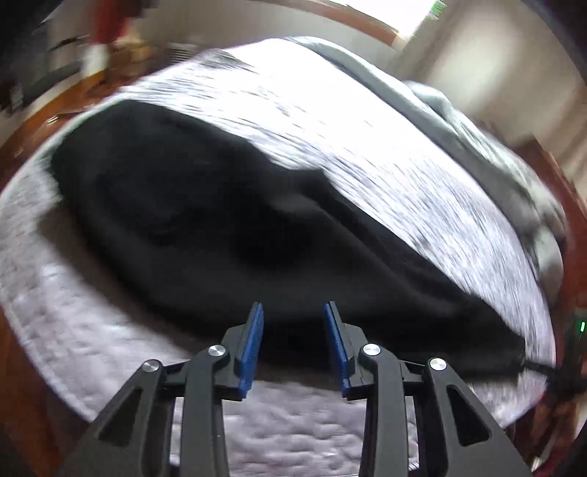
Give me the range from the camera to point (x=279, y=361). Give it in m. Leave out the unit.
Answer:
0.153
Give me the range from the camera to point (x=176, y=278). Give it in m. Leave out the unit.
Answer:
0.142
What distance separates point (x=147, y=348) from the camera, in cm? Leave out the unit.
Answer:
12.2
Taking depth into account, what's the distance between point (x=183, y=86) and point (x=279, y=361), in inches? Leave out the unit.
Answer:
19.9
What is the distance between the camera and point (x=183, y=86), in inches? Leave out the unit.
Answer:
13.0
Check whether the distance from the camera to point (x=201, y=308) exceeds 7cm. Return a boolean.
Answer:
True
